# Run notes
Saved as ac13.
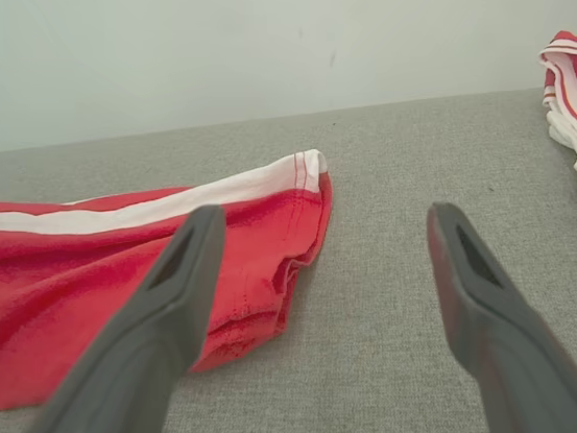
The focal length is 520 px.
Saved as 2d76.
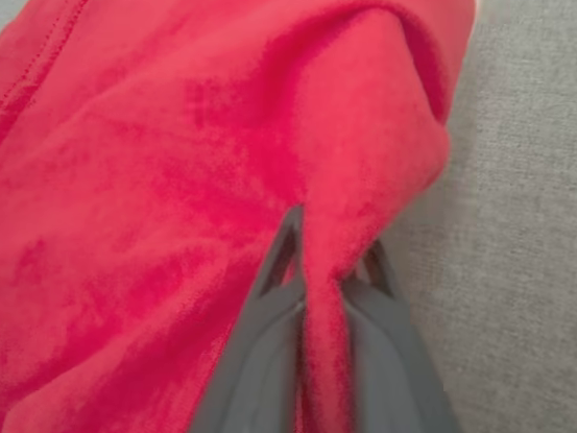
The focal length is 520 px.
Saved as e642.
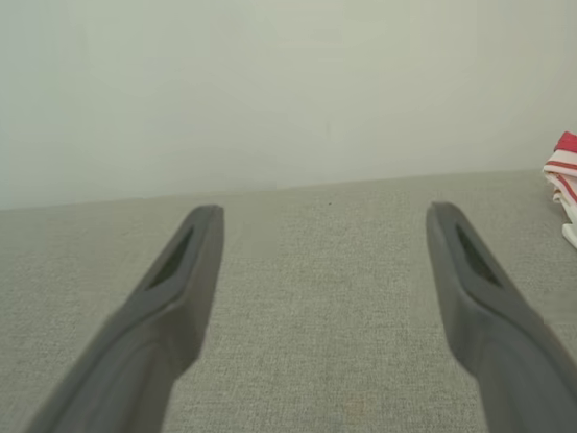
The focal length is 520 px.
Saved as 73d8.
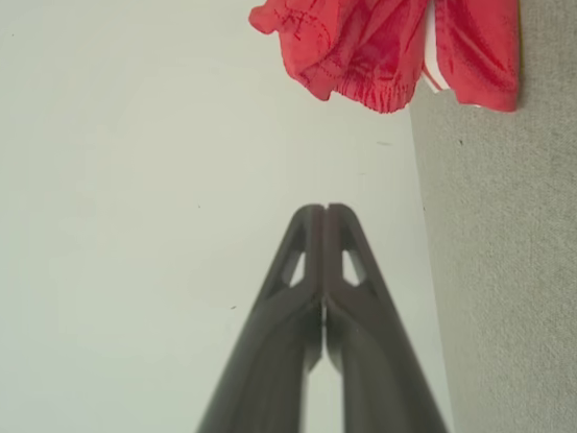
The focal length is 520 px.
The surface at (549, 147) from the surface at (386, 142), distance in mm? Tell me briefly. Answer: 421 mm or so.
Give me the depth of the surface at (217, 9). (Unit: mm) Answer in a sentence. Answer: I'd estimate 486 mm.
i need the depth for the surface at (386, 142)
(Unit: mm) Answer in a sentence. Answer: I'd estimate 578 mm.
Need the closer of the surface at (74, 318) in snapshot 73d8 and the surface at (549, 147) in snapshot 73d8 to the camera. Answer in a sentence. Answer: The surface at (549, 147) in snapshot 73d8 is closest.
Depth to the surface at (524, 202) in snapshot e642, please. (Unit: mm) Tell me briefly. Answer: 343 mm or so.
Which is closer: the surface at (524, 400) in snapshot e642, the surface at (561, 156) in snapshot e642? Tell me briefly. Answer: The surface at (524, 400) in snapshot e642, I think.
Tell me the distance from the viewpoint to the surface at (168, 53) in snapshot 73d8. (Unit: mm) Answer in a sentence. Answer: Its depth is about 505 mm.
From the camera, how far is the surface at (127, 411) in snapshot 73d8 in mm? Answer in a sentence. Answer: It's about 766 mm away.
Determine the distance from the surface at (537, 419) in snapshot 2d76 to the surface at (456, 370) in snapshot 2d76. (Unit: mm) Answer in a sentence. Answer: It comes to 17 mm.
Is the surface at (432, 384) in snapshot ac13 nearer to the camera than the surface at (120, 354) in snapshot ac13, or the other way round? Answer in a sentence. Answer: I'd say the surface at (120, 354) in snapshot ac13.
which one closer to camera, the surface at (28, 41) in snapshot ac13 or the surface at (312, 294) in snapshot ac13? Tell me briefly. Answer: Going with the surface at (312, 294) in snapshot ac13.
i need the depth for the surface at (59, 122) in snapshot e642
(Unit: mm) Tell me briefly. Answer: Somewhere near 607 mm.
